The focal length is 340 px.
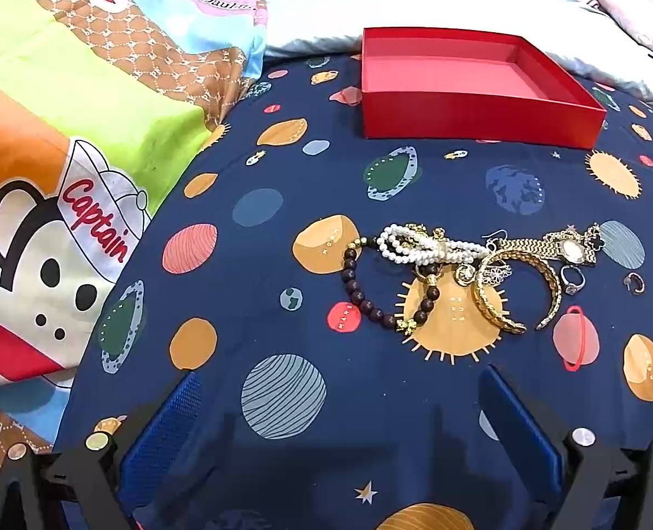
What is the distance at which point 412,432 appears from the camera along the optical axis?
0.15 meters

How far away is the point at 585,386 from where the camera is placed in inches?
5.52

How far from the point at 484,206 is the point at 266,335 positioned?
6.95 inches

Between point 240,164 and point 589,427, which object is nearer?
point 589,427

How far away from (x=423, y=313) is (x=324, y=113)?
0.809 feet

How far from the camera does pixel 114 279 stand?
247 millimetres

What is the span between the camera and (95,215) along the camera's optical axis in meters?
0.23

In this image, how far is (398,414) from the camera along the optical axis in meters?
0.15

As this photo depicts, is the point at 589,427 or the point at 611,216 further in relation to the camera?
the point at 611,216

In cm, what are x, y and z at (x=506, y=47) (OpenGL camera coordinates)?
(26.0, 32.3, -36.6)

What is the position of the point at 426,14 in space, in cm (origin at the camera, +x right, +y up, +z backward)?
(17.1, 44.3, -45.2)

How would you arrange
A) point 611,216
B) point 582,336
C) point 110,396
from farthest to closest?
1. point 611,216
2. point 110,396
3. point 582,336

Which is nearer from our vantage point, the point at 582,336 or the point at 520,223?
the point at 582,336

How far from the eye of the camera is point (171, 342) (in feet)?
0.65

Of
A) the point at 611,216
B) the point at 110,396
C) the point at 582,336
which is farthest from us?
the point at 611,216

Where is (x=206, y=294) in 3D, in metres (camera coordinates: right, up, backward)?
(-0.080, -0.020, -0.215)

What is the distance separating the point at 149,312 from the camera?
0.701 ft

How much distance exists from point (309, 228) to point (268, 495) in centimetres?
17.1

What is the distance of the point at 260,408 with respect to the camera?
166mm

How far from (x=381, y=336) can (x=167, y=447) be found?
0.13 metres

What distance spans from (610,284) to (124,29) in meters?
0.57

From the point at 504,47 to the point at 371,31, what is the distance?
200mm

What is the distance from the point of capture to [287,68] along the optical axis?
44.5 cm
